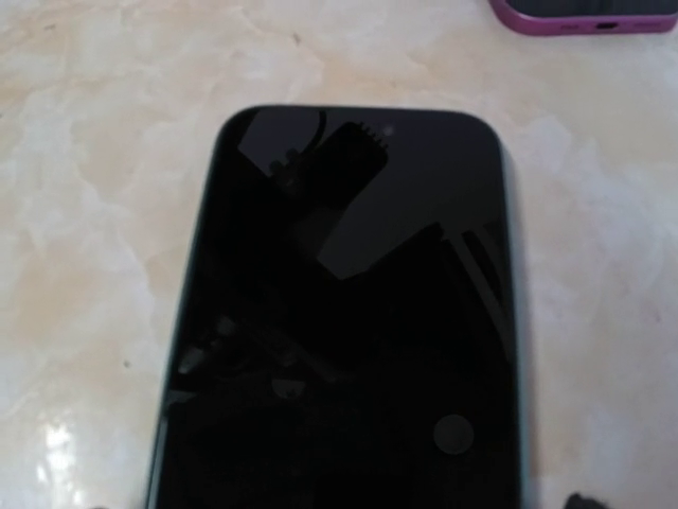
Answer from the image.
Question: Roughly how far is the point at (147, 238) from the point at (198, 171) in the actual scene (centimeters)? Answer in JSON.
Answer: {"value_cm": 2.3}

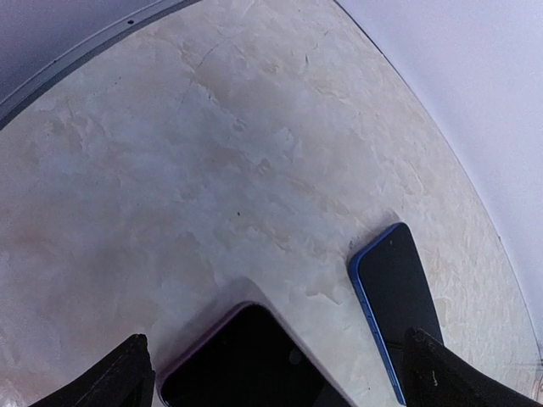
Question: Roughly how far is the point at (453, 104) from the point at (235, 263) in the actual scene (centimeters)? Answer in JSON.
Answer: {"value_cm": 33.0}

